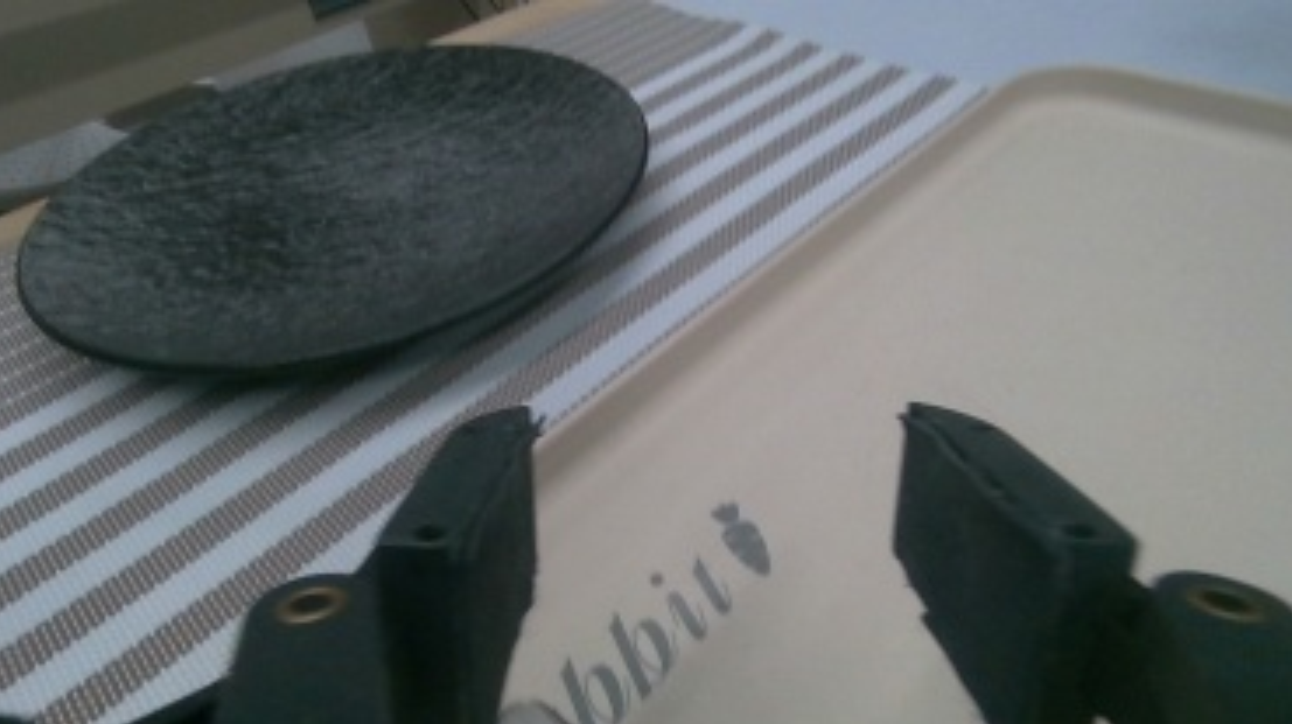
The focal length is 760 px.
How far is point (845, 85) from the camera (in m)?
0.325
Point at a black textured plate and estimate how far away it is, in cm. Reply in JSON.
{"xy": [334, 194], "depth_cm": 27.6}
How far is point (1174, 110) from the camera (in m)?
0.276
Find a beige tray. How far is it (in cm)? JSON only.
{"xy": [1129, 295], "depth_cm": 21.4}
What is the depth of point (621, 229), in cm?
26.1
